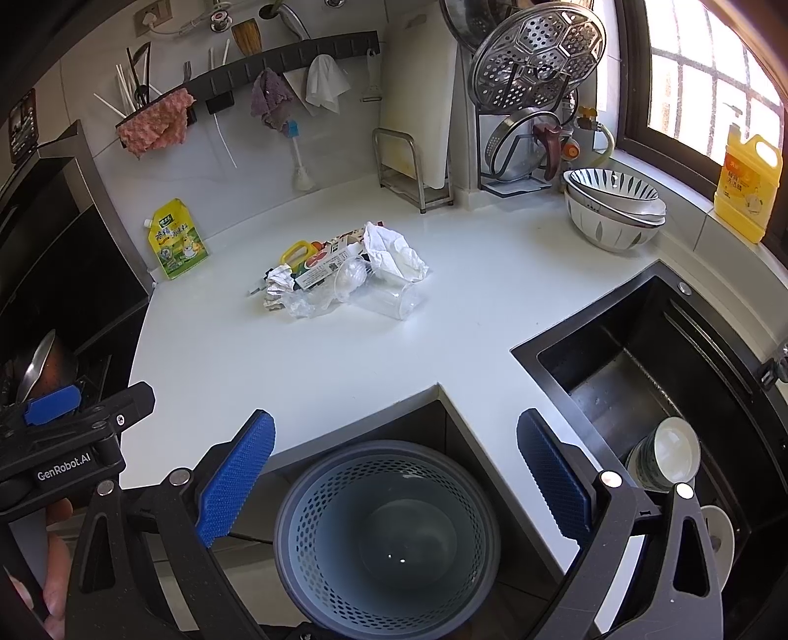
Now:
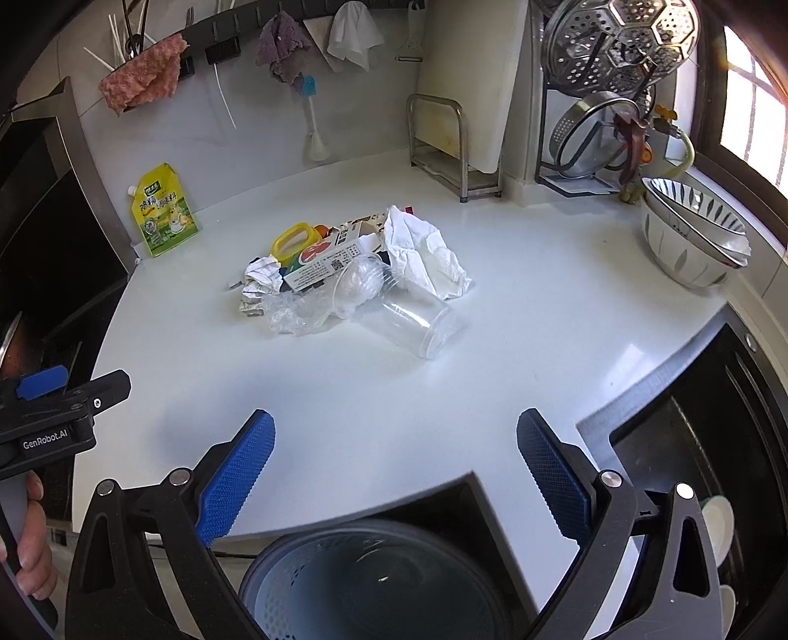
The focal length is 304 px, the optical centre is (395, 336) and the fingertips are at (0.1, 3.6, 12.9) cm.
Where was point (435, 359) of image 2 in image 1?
[406, 319]
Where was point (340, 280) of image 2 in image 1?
[337, 276]
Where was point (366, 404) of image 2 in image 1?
[363, 352]
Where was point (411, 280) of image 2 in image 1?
[386, 271]
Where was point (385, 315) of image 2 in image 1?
[371, 297]
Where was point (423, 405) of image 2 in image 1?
[401, 348]
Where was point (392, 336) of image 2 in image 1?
[377, 309]
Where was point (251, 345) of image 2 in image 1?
[276, 329]
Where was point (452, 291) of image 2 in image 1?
[415, 276]
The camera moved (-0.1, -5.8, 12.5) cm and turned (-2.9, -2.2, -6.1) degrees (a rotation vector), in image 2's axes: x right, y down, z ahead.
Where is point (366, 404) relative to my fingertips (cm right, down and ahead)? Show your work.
Same point in image 1: (363, 352)
Lens distortion: small
Corrected for the turn = (363, 352) rotated by (2.9, 2.2, 6.1) degrees = (374, 334)
Parallax in y = 334 - 404 = -70 px
Pixels from centre = 334 - 336 = -2 px
Depth = (focal length * move down - pixels from centre * move ahead) / parallax = (304 * (-5.8) - (-2) * 12.5) / (-70) = (-1763.2 - (-25)) / (-70) = -1738.2 / (-70) = 24.8 cm
Right of the camera ~ -2.5 cm
Down from the camera ~ 5.8 cm
From the fingertips = (right, down, depth) - fingertips = (-2.5, 5.8, 24.8) - (0.1, 3.6, 12.9) = (-2.6, 2.2, 11.9) cm
If I closed now, would that point be between the fingertips? no
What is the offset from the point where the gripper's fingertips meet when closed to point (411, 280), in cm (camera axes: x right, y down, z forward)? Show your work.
Same point in image 1: (386, 271)
Lens distortion: small
Corrected for the turn = (386, 271) rotated by (2.9, 2.2, 6.1) degrees = (405, 255)
Parallax in y = 255 - 280 = -25 px
Pixels from centre = 255 - 336 = -81 px
Depth = (focal length * move down - pixels from centre * move ahead) / parallax = (304 * (-5.8) - (-81) * 12.5) / (-25) = (-1763.2 - (-1012.5)) / (-25) = -750.7 / (-25) = 30.0 cm
Right of the camera = (x - centre x) * depth / focal length = (411 - 395) * 30.0 / 304 = 1.6 cm
Down from the camera = (y - centre y) * depth / focal length = (280 - 336) * 30.0 / 304 = -5.5 cm
From the fingertips = (right, down, depth) - fingertips = (1.6, -5.5, 30.0) - (0.1, 3.6, 12.9) = (1.5, -9.1, 17.1) cm
If I closed now, would that point be between the fingertips? no
